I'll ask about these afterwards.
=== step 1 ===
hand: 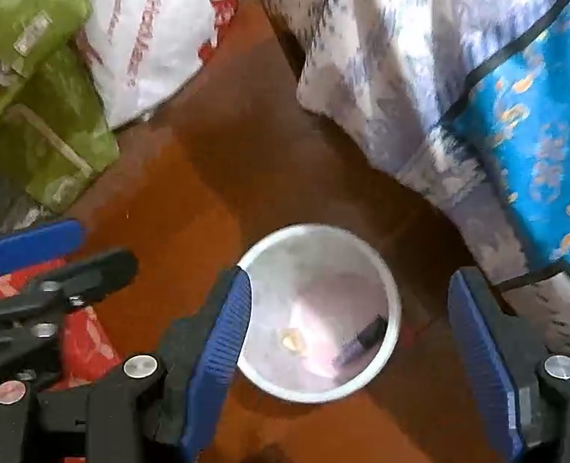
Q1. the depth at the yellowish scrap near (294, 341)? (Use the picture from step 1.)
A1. 59.3 centimeters

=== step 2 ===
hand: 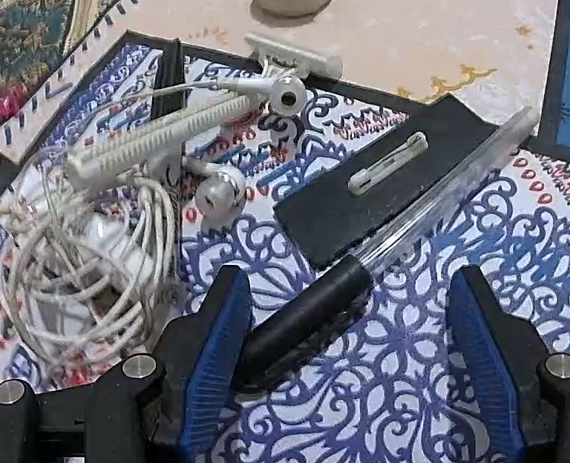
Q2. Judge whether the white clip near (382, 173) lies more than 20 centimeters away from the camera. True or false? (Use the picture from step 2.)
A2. false

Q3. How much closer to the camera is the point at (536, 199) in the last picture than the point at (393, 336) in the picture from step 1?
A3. 29.1 centimeters

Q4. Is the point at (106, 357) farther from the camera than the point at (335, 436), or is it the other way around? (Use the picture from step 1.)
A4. the point at (106, 357)

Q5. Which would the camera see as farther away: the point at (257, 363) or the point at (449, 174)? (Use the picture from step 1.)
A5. the point at (257, 363)

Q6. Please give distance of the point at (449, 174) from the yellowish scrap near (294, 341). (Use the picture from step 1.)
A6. 38.0 centimeters

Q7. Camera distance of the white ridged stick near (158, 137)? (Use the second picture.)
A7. 12.5 centimeters

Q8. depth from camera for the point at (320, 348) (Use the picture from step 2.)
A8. 11.7 centimeters

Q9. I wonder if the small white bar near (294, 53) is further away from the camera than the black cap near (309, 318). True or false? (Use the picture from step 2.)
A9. true

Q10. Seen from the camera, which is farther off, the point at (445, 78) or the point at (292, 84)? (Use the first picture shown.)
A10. the point at (292, 84)

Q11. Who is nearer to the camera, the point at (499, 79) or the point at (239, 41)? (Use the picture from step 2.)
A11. the point at (499, 79)

